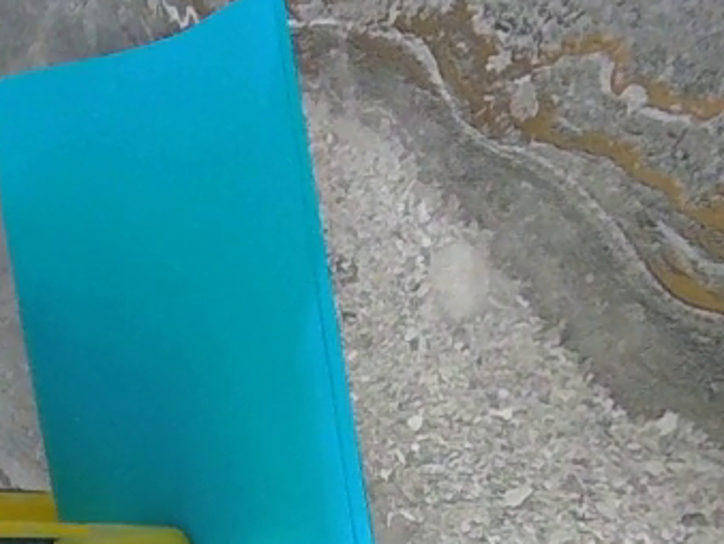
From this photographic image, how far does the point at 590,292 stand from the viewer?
0.368 ft

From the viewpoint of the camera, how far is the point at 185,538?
18.3 cm

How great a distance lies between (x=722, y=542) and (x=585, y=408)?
0.025 m

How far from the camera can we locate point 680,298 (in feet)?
0.336

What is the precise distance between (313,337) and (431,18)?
0.199 feet

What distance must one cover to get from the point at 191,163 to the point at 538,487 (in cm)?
9.7

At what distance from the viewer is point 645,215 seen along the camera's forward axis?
0.345ft

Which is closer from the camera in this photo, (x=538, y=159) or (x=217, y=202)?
(x=538, y=159)

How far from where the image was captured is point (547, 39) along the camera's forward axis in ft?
0.374

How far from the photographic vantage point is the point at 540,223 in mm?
117

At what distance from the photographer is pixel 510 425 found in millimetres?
125

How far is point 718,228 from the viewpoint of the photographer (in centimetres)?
9.8

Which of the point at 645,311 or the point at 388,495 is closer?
the point at 645,311

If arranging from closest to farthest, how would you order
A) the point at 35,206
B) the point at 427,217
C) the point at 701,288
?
1. the point at 701,288
2. the point at 427,217
3. the point at 35,206

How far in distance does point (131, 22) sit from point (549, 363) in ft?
0.415

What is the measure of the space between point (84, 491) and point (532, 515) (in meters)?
0.128

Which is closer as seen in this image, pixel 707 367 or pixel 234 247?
pixel 707 367

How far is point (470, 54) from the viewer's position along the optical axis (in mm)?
124

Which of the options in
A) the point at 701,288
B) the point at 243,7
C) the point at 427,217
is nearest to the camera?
the point at 701,288

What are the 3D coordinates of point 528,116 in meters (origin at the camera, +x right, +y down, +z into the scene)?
(0.023, -0.021, 0.117)

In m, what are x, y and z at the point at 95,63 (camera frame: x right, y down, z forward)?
(-0.057, -0.045, 0.193)

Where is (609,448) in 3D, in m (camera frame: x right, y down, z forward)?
(0.034, 0.024, 0.112)

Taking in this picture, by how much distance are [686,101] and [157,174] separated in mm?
116
